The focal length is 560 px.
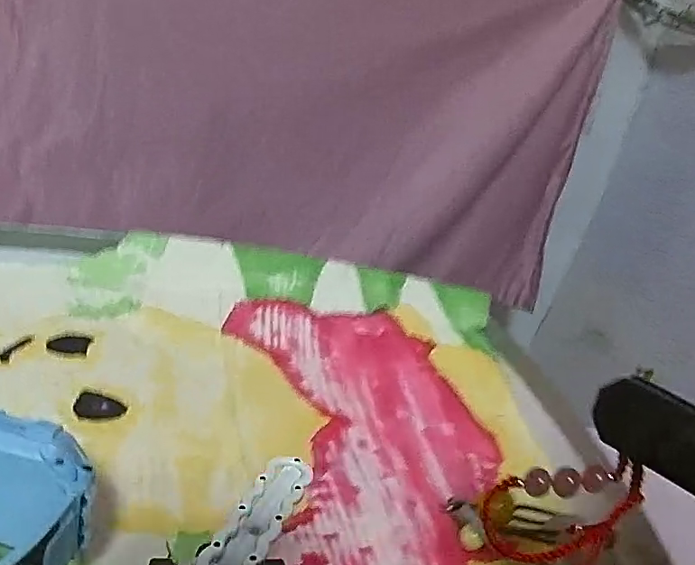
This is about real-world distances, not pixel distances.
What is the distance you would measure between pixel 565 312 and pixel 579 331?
68 millimetres

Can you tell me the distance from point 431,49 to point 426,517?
91.4 centimetres

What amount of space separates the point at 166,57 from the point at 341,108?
11.90 inches

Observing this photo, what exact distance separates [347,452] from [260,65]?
2.536ft

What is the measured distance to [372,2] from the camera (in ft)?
2.91

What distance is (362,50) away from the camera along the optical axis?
3.002 ft

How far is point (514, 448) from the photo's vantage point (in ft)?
0.95

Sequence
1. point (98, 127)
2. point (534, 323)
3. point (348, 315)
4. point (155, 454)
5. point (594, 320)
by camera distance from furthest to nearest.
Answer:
point (534, 323) → point (594, 320) → point (98, 127) → point (348, 315) → point (155, 454)

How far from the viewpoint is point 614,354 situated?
1244mm

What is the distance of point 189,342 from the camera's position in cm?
26.7

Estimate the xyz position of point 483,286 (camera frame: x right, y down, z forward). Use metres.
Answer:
(0.301, -0.002, 1.214)

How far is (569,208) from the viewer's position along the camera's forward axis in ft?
4.30

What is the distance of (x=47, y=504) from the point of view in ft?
0.41

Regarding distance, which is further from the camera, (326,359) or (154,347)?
(326,359)

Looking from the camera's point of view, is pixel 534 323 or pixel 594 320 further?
pixel 534 323

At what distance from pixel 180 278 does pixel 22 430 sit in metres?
0.17

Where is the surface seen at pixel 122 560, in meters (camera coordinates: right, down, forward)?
(-0.068, 0.084, 0.145)

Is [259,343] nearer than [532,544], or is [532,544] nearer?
[532,544]

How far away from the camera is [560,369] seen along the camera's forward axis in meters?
1.38

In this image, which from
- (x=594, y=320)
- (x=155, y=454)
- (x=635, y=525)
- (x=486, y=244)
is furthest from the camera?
(x=594, y=320)

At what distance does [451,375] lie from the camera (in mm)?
325

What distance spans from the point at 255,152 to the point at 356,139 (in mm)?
179

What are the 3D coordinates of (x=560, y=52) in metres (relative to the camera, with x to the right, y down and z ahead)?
(0.451, -0.489, 1.017)
